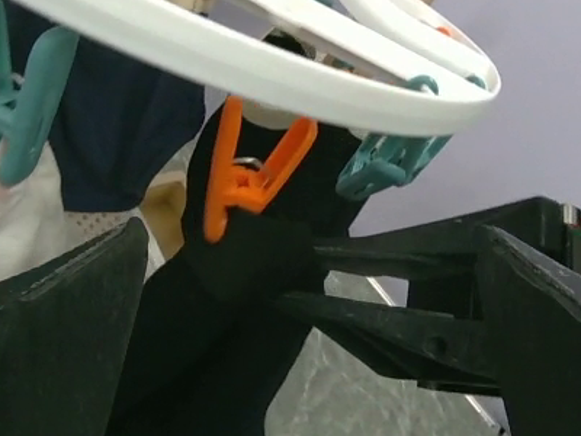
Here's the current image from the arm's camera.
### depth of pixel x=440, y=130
Close to 23.5 cm.

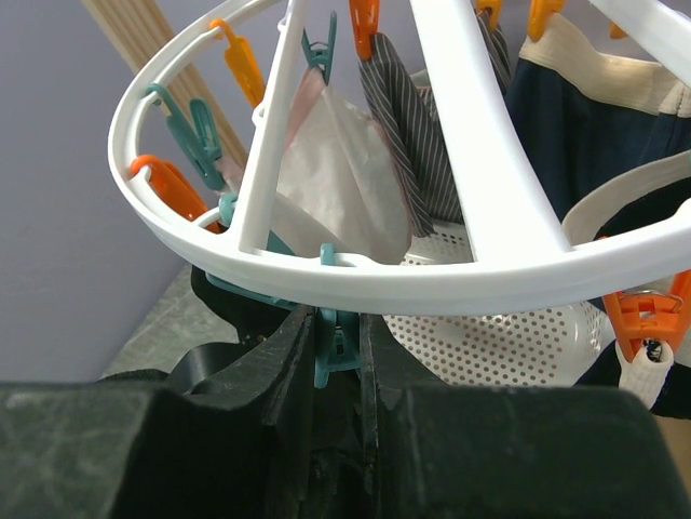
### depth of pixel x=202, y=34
Close to 26.8 cm.

